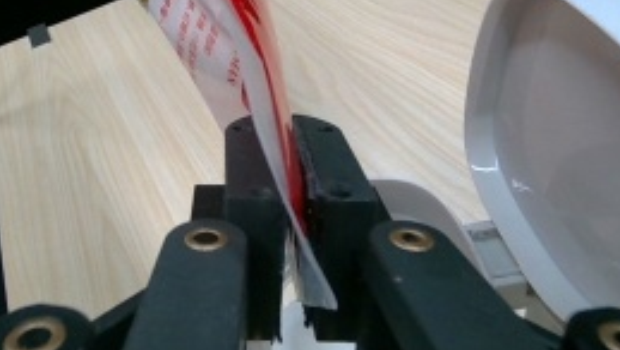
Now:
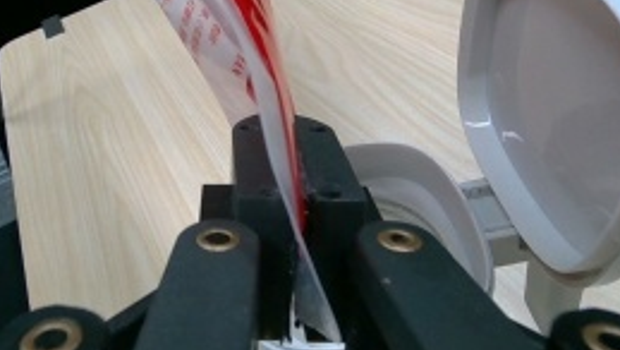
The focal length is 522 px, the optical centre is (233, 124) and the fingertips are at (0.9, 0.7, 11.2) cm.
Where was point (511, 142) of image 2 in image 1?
[518, 185]
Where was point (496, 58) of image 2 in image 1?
[505, 100]
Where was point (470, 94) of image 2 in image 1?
[477, 134]
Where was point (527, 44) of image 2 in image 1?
[539, 88]
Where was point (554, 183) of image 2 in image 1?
[563, 230]
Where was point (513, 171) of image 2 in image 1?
[520, 214]
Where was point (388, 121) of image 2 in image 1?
[381, 145]
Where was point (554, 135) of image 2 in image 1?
[564, 177]
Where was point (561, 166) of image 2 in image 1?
[570, 210]
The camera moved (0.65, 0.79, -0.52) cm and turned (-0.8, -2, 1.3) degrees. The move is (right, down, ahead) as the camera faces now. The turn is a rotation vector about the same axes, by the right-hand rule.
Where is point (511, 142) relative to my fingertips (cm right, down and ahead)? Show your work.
In image 1: (518, 185)
Lens distortion: small
With the camera's turn undone = (518, 185) rotated by (0.8, 2, -1.3) degrees = (543, 172)
Shift in x = 543 - 511 = 32 px
Pixels from centre = 543 - 233 = 310 px
Depth = (focal length * move right - pixels from centre * move ahead) / shift = (522 * 0.65 - 310 * (-0.52)) / 32 = (339.3 - (-161.2)) / 32 = 500.5 / 32 = 15.6 cm
Right of the camera = (x - centre x) * depth / focal length = (511 - 233) * 15.6 / 522 = 8.3 cm
Down from the camera = (y - centre y) * depth / focal length = (142 - 124) * 15.6 / 522 = 0.5 cm
From the fingertips = (right, down, depth) - fingertips = (8.3, 0.5, 15.6) - (0.9, 0.7, 11.2) = (7.4, -0.2, 4.4) cm
If I closed now, would that point be between the fingertips? no
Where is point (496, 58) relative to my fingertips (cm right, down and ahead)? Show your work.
In image 1: (505, 100)
Lens distortion: small
With the camera's turn undone = (505, 100) rotated by (0.8, 2, -1.3) degrees = (528, 86)
Shift in x = 528 - 496 = 32 px
Pixels from centre = 528 - 233 = 295 px
Depth = (focal length * move right - pixels from centre * move ahead) / shift = (522 * 0.65 - 295 * (-0.52)) / 32 = (339.3 - (-153.4)) / 32 = 492.7 / 32 = 15.4 cm
Right of the camera = (x - centre x) * depth / focal length = (496 - 233) * 15.4 / 522 = 7.8 cm
Down from the camera = (y - centre y) * depth / focal length = (58 - 124) * 15.4 / 522 = -1.9 cm
From the fingertips = (right, down, depth) - fingertips = (7.8, -1.9, 15.4) - (0.9, 0.7, 11.2) = (6.9, -2.6, 4.2) cm
If I closed now, would that point be between the fingertips? no
